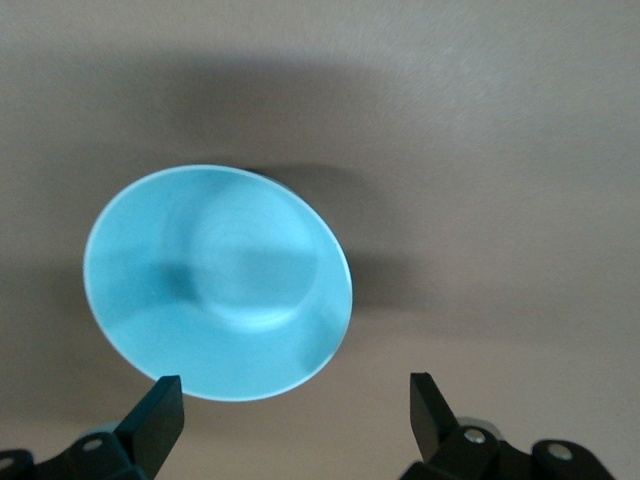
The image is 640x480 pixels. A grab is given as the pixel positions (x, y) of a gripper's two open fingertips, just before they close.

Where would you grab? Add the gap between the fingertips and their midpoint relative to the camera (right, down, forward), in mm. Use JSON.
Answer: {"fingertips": [[254, 303], [350, 362]], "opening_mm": 63, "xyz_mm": [-10, 49, 207]}

